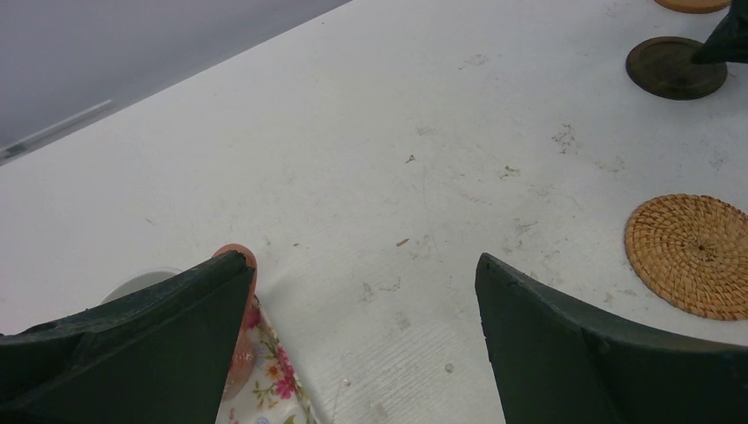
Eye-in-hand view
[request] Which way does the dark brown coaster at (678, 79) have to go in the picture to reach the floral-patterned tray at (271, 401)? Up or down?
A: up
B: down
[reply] B
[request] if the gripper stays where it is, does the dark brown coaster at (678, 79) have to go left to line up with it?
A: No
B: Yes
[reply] B
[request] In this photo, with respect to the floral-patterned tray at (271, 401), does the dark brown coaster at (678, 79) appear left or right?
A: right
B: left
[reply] A
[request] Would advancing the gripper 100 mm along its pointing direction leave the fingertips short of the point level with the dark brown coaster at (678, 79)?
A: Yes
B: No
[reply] A
